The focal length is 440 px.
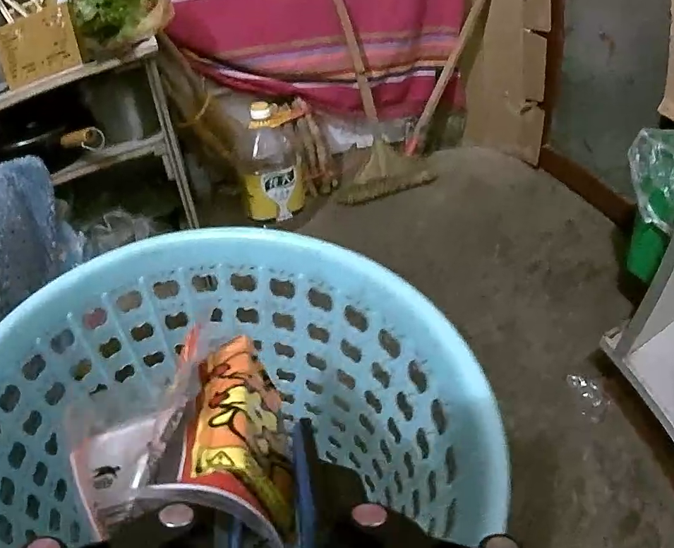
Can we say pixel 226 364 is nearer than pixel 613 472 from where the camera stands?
Yes

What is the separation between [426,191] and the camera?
130.7cm

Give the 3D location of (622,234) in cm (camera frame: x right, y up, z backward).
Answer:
(91.8, 14.6, -116.6)

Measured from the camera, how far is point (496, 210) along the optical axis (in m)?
1.24

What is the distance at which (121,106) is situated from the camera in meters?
0.73

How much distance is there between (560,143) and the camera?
1327mm

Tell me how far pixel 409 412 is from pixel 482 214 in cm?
110.5

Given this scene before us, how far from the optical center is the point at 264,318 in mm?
262

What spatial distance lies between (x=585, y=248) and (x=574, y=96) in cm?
51.0

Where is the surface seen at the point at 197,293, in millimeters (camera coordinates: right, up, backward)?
(-84, -11, -253)

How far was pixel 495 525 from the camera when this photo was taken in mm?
117

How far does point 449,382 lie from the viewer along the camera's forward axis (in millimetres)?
175

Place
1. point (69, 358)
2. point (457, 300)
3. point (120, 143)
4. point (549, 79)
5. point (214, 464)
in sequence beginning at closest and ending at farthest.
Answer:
point (214, 464), point (69, 358), point (120, 143), point (457, 300), point (549, 79)

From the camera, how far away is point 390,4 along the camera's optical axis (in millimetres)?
1155

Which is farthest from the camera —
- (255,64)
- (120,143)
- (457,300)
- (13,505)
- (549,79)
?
(549,79)

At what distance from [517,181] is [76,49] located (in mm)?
1316

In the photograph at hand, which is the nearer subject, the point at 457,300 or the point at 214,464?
the point at 214,464

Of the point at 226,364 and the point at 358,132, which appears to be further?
the point at 358,132

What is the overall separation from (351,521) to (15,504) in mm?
205

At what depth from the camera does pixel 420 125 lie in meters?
1.38

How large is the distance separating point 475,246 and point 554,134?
0.63 m

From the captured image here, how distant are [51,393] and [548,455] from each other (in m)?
0.75

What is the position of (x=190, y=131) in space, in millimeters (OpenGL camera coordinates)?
(-357, 369, -1020)
